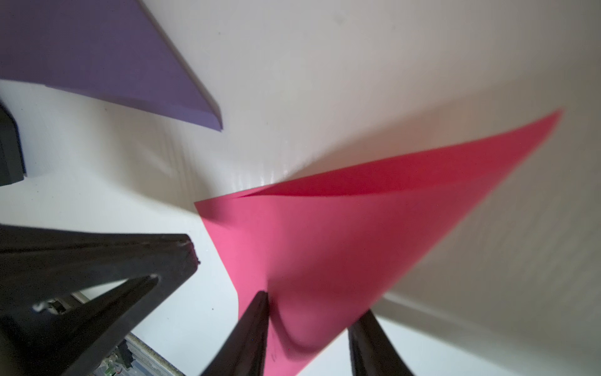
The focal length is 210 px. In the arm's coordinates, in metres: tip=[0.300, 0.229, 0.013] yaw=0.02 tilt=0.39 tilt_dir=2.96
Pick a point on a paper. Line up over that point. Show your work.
Paper: pixel (320, 239)
Going straight down, the gripper lands at: (305, 304)
Gap right in the picture: about 0.006 m
Gap up in the picture: about 0.035 m
Picture right, in the arm's axes = (cos(yaw), sin(yaw)) = (cos(0.02), sin(0.02)) = (1.000, 0.020)
Picture up, in the arm's axes = (-sin(yaw), cos(yaw)) = (-0.020, 1.000)
Move = gap right * picture right + gap up * picture up = 0.006 * (1.000, 0.020) + 0.035 * (-0.020, 1.000) = (0.005, 0.035) m
New position = tip + move = (0.300, 0.229) + (0.005, 0.035) = (0.305, 0.264) m
Distance to move = sqrt(0.005^2 + 0.035^2) = 0.035 m
Lined up already (within 0.02 m)? 0.035 >= 0.02, so no
